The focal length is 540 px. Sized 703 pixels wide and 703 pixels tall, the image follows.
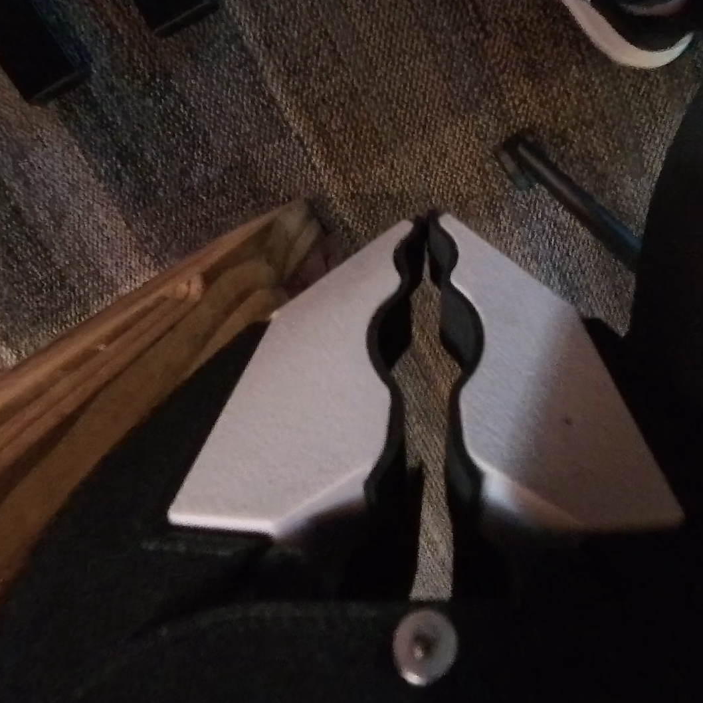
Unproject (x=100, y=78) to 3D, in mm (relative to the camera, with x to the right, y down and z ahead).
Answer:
(-300, -341, 664)

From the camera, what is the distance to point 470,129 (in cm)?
62.9

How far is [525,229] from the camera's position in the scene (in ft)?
2.276

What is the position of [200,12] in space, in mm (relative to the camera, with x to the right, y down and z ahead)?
(-169, -395, 596)

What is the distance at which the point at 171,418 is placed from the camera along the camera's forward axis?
8.4cm

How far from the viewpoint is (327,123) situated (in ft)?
2.128

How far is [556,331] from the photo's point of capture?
8.9cm

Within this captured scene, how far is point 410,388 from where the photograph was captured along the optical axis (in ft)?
2.586

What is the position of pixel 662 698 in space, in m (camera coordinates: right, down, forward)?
(0.027, 0.029, 0.047)

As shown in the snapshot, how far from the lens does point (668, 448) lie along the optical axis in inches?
2.71

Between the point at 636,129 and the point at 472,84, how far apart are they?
0.716 ft

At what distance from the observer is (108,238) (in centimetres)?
75.7

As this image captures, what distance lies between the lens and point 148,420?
3.31 inches
